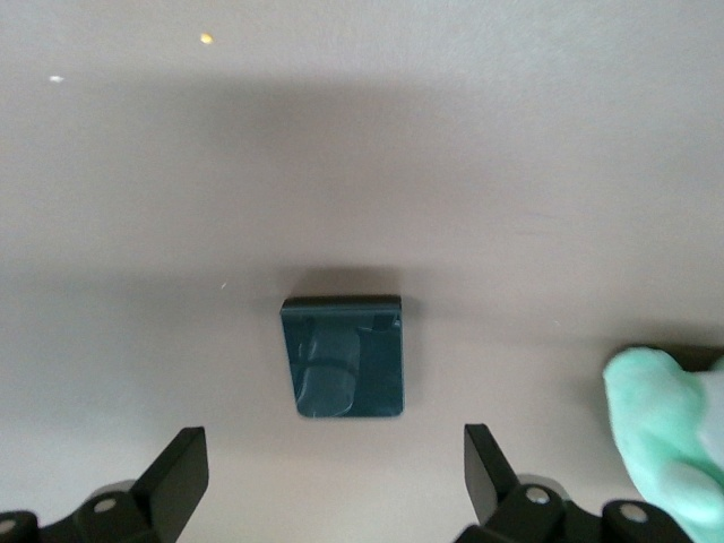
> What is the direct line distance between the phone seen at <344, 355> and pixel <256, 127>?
about 137 mm
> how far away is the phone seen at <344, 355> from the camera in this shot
about 261 mm
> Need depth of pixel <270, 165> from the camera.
about 232 mm
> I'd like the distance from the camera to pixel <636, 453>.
about 227 mm
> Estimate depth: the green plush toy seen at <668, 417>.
about 217 mm
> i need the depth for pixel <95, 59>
about 215 mm
